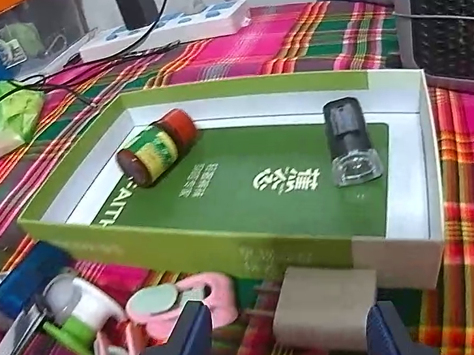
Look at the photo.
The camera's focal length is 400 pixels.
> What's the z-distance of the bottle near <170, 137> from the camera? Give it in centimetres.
25.6
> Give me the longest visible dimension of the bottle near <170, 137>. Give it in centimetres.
5.8
